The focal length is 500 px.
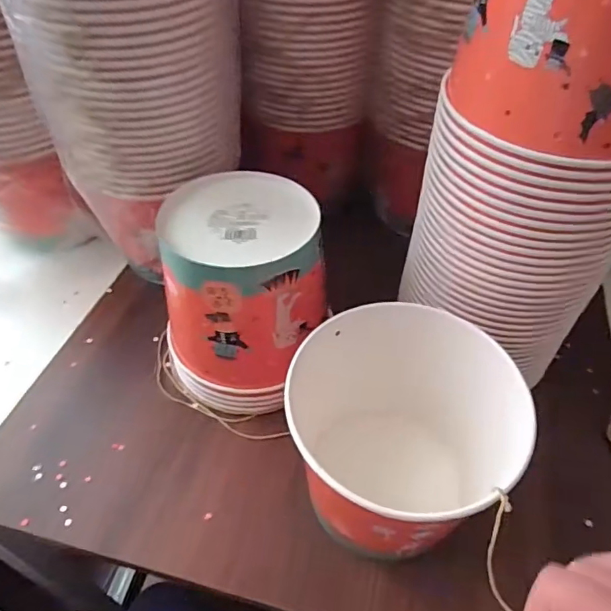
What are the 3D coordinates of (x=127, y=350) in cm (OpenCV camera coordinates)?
(-18.4, 4.7, 52.5)

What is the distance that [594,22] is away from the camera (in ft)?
0.829

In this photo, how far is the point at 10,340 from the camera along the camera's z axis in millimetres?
630

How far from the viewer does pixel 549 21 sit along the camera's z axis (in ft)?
0.862

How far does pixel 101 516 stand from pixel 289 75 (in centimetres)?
46.1

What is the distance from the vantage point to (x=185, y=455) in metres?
0.442

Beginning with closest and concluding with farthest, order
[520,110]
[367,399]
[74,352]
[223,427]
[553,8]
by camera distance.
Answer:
1. [553,8]
2. [520,110]
3. [367,399]
4. [223,427]
5. [74,352]

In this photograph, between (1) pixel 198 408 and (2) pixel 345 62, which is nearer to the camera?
(1) pixel 198 408

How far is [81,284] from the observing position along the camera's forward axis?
681mm

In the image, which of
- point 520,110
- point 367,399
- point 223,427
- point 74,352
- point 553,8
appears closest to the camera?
point 553,8

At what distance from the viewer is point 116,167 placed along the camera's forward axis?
1.487ft

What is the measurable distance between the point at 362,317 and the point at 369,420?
0.092 meters

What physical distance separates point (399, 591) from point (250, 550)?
4.66 inches

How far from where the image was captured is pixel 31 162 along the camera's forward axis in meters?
0.521

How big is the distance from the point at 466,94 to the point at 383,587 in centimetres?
35.6

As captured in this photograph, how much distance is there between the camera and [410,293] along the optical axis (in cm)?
49.4

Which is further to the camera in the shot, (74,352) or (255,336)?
(74,352)

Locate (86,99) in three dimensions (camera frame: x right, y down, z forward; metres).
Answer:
(-0.175, -0.165, 0.415)

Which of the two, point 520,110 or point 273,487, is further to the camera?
point 273,487

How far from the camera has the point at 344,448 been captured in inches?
16.26

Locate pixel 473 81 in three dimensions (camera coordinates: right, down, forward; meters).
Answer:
(0.107, -0.141, 0.317)

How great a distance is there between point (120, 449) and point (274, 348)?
0.165 metres

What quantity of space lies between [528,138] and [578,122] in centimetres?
2.8
